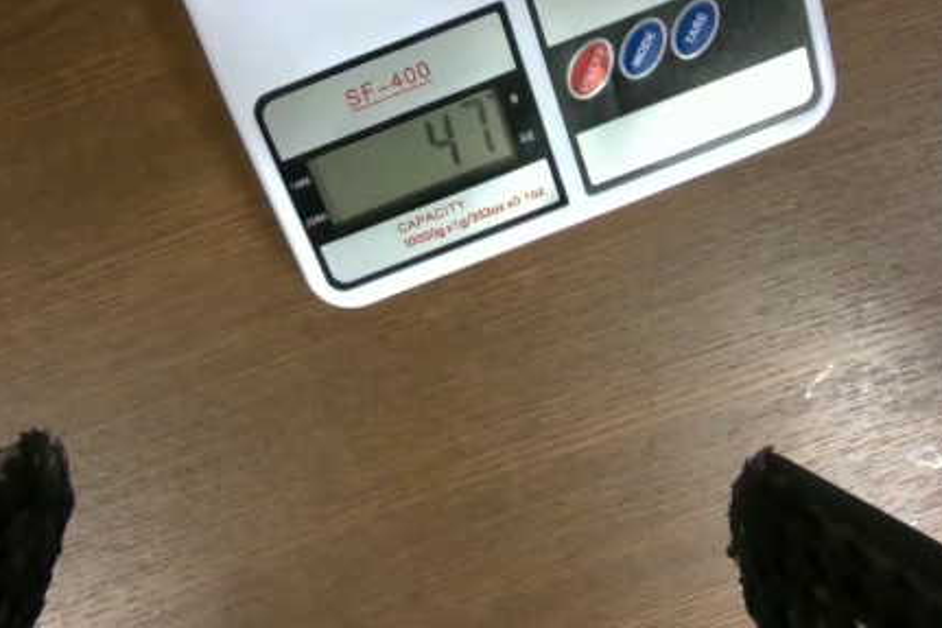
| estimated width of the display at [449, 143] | 1.8 cm |
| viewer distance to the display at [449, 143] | 18.6 cm |
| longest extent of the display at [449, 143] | 5.1 cm |
